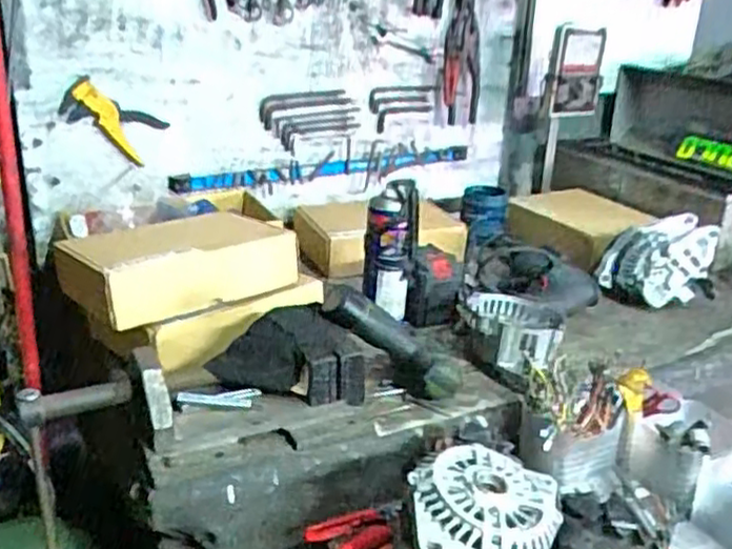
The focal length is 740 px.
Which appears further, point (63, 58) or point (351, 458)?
point (63, 58)

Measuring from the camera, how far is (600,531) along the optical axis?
708 millimetres

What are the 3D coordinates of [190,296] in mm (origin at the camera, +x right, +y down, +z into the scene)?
(-235, 29, 991)

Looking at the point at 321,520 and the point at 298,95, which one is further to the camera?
the point at 298,95

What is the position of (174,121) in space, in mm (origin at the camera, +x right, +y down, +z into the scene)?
(-343, -274, 1322)

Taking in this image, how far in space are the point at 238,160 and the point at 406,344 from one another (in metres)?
0.625

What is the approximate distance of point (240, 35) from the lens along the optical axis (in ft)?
4.321

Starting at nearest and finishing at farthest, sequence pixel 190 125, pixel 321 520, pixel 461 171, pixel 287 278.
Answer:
pixel 321 520 → pixel 287 278 → pixel 190 125 → pixel 461 171

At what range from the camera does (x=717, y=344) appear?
1.139m

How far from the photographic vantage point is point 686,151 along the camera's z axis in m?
1.668

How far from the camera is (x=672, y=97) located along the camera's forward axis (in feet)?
5.389

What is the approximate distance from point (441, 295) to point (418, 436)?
0.311 m

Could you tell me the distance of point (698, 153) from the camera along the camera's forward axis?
5.444ft

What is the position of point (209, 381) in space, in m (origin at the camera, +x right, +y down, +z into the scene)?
(-0.182, 0.124, 0.861)

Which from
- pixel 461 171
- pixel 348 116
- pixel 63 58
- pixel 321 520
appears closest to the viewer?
pixel 321 520

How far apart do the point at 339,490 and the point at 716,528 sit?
40.9 cm

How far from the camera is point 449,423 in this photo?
0.915 metres

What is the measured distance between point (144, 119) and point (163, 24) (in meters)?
0.161

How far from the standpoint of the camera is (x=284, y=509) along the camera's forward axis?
0.824 meters

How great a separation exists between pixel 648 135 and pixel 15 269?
4.343 feet

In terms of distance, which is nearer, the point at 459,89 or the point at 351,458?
the point at 351,458

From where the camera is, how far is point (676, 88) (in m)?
1.620

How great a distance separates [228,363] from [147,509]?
0.195 metres
